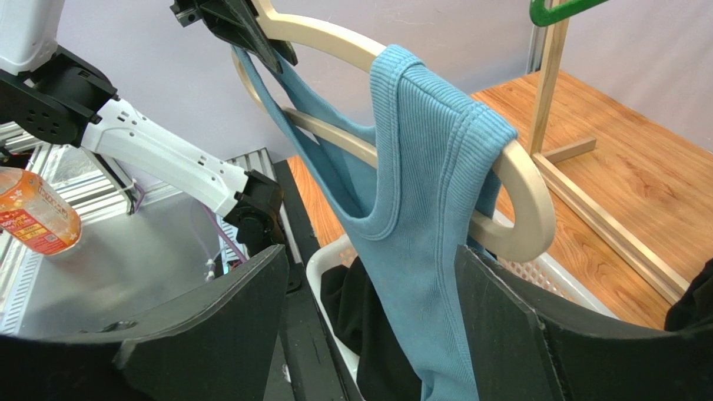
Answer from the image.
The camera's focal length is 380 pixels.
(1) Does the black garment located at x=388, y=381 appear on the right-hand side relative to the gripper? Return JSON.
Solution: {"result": true}
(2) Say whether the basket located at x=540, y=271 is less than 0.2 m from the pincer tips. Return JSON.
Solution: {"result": false}
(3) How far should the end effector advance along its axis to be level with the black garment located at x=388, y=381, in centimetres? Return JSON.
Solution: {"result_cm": 2.2}
